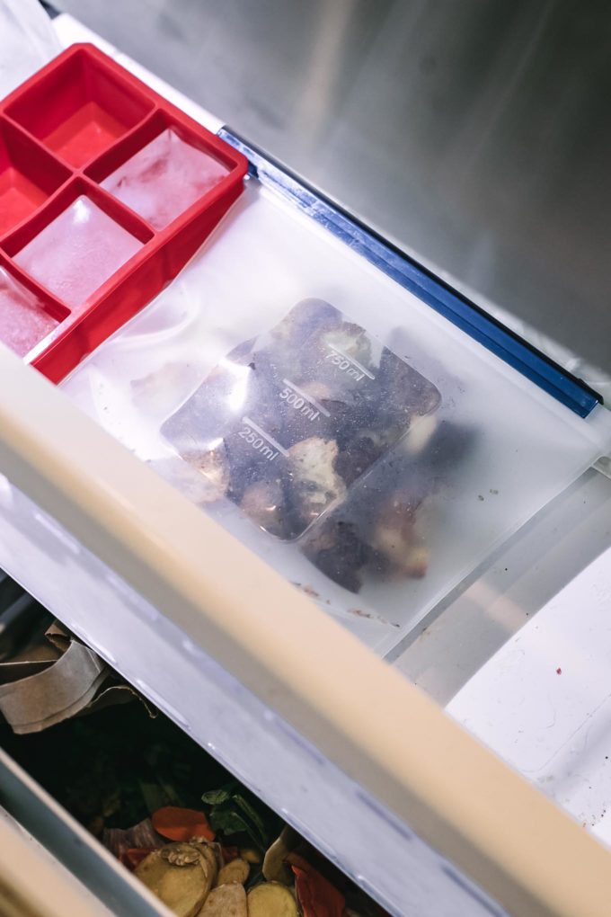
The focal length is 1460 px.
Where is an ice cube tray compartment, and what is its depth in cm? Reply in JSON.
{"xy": [161, 170], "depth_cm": 63.9}
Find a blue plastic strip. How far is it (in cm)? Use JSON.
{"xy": [422, 284], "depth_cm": 62.6}
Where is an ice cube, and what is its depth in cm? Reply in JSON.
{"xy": [78, 251], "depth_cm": 62.0}
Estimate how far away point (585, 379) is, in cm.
61.2
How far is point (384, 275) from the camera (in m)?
0.633
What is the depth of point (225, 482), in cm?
58.9
